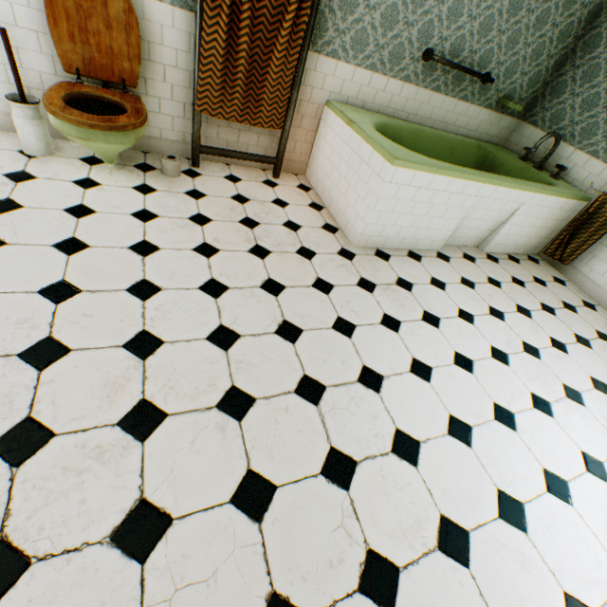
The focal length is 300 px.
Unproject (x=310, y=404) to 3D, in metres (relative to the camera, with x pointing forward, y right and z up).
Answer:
(1.62, 0.04, -0.54)

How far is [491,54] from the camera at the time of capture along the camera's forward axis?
11.3 ft

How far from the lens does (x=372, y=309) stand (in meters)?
2.33

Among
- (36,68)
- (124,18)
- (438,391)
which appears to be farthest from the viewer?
(36,68)

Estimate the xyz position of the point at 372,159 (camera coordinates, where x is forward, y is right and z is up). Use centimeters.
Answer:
(261, 59, 123)

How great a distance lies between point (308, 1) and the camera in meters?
2.46

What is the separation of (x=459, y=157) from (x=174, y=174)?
3640 mm

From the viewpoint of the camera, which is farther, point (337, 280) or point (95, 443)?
point (337, 280)

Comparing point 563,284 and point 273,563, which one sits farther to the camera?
point 563,284

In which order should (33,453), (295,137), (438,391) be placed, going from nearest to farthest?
(33,453) < (438,391) < (295,137)

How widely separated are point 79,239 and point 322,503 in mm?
2121

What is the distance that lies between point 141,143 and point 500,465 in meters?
3.89

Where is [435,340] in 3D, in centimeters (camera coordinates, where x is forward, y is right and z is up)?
(228, 99, -28)

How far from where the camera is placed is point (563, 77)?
3.80 metres

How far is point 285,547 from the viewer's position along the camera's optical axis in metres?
1.17

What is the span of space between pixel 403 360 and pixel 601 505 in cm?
128

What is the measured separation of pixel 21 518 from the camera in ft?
3.36

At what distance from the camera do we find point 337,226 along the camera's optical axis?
3.11 m

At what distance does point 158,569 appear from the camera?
1.03 m

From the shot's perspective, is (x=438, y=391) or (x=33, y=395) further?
(x=438, y=391)

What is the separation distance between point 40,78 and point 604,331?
5704 millimetres

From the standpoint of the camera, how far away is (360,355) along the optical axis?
1970mm

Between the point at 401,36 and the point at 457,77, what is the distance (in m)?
0.94
